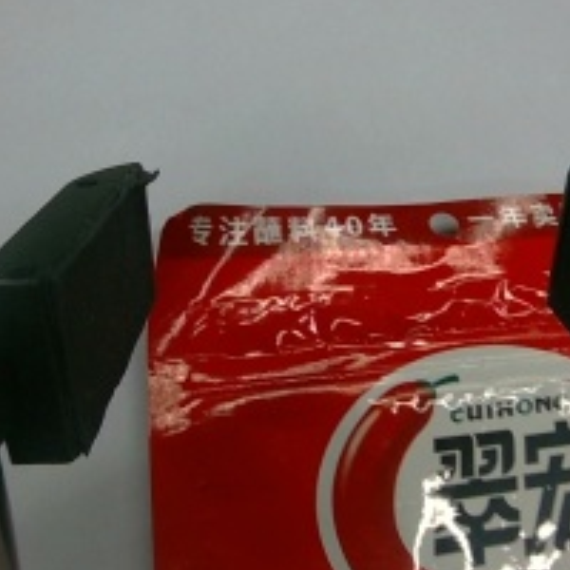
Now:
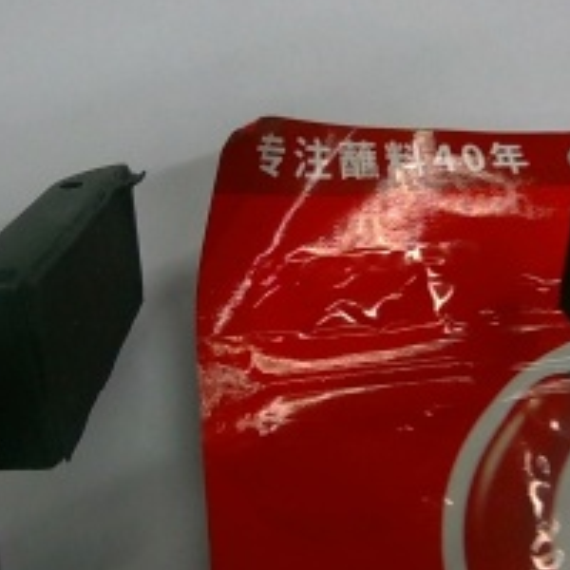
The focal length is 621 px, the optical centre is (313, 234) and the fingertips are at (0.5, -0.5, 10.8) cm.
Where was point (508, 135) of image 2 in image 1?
[382, 207]
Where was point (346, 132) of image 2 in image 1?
[258, 210]
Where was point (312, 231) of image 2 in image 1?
[232, 282]
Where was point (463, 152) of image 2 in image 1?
[346, 222]
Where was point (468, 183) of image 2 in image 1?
[350, 245]
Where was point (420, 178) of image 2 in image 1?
[314, 242]
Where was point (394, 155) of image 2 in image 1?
[294, 225]
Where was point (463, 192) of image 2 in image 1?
[345, 251]
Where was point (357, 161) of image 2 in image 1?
[267, 231]
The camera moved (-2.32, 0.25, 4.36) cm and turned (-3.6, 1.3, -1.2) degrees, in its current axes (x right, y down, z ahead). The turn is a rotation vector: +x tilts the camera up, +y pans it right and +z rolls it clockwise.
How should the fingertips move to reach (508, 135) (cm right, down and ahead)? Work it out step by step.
Match in image 1: (382, 207)
Lens distortion: small
Without the rotation = (382, 207) rotated by (3.6, -1.3, 1.2) degrees = (369, 169)
Disparity in x = 369 - 508 = -139 px
Pixels from centre = 369 - 313 = 56 px
Depth = (focal length · move right - pixels from centre · move ahead) / disparity = (621 · (-2.32) - 56 · 4.36) / (-139) = (-1440.72 - 244.16) / (-139) = -1684.88 / (-139) = 12.1 cm
Right of the camera = (x - centre x) · depth / focal length = (508 - 313) · 12.1 / 621 = 3.8 cm
Down from the camera = (y - centre y) · depth / focal length = (135 - 234) · 12.1 / 621 = -1.9 cm
Offset = (right, down, depth) - fingertips = (3.8, -1.9, 12.1) - (0.5, -0.5, 10.8) = (3.3, -1.4, 1.3) cm
Between the fingers? no
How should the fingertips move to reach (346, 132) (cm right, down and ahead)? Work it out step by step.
Match in image 1: (258, 210)
Lens distortion: small
Without the rotation = (258, 210) rotated by (3.6, -1.3, 1.2) degrees = (244, 169)
Disparity in x = 244 - 346 = -102 px
Pixels from centre = 244 - 313 = -69 px
Depth = (focal length · move right - pixels from centre · move ahead) / disparity = (621 · (-2.32) - (-69) · 4.36) / (-102) = (-1440.72 - (-300.84)) / (-102) = -1139.88 / (-102) = 11.2 cm
Right of the camera = (x - centre x) · depth / focal length = (346 - 313) · 11.2 / 621 = 0.6 cm
Down from the camera = (y - centre y) · depth / focal length = (132 - 234) · 11.2 / 621 = -1.8 cm
Offset = (right, down, depth) - fingertips = (0.6, -1.8, 11.2) - (0.5, -0.5, 10.8) = (0.1, -1.3, 0.4) cm
Between the fingers? maybe
